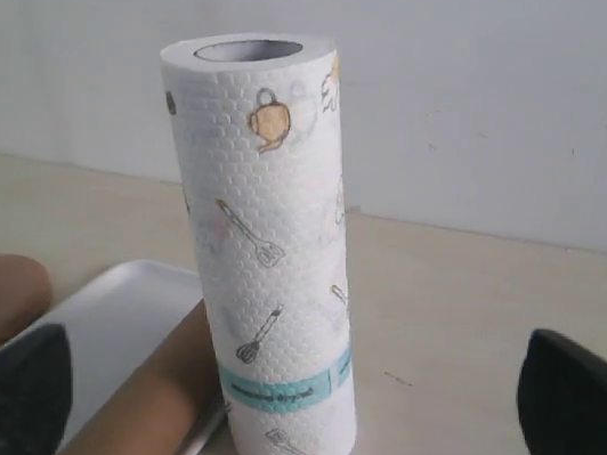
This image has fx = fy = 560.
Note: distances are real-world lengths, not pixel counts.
The direct distance between the spot at (154, 206) and the spot at (82, 22) works out to 9.5 inches.
Weighing the spot at (82, 22) against the spot at (54, 310) for camera distance, the nearer is the spot at (54, 310).
Looking through the camera, the spot at (464, 48) is about 20.4 inches away.
The z-distance from the camera to the spot at (529, 2) is 18.8 inches.
Looking at the spot at (154, 206) and the spot at (358, 305), what sits nearer the lens is the spot at (358, 305).
Relative to the camera, the spot at (503, 454) sits at a depth of 13.7 inches.
In the real scene, the spot at (464, 48) and the spot at (529, 2) are separated by 2.5 inches, point to point.
